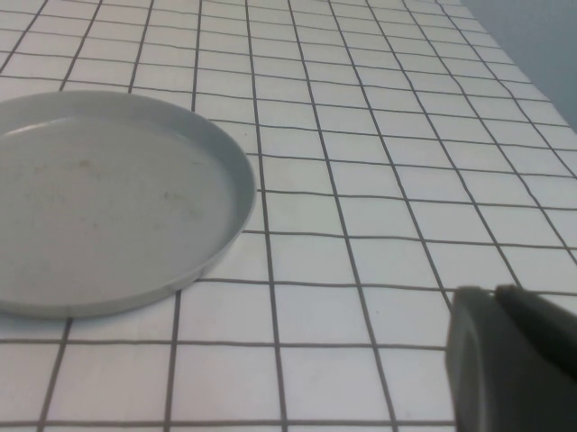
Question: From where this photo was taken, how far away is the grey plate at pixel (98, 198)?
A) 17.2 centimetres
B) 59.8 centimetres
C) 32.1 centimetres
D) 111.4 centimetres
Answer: C) 32.1 centimetres

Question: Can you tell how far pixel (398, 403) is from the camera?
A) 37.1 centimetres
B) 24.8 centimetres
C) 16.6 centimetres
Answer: B) 24.8 centimetres

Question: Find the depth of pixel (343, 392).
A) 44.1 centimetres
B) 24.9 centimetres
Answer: B) 24.9 centimetres

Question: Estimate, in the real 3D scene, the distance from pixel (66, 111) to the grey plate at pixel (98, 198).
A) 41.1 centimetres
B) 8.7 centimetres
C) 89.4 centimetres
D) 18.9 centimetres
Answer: B) 8.7 centimetres

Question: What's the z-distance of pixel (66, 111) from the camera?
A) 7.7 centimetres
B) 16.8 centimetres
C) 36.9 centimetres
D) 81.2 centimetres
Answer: C) 36.9 centimetres

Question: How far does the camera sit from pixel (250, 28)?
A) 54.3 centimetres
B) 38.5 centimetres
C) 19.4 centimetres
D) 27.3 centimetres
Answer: A) 54.3 centimetres

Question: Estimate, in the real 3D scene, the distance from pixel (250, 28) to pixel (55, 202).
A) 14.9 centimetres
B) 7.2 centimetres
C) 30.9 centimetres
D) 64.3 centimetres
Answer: C) 30.9 centimetres

